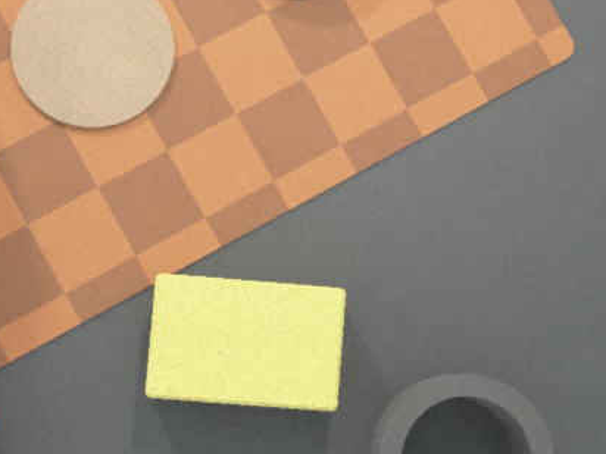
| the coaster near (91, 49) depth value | 0.755 m |
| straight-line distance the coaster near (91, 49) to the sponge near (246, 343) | 0.207 m |
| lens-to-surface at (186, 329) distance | 0.700 m |
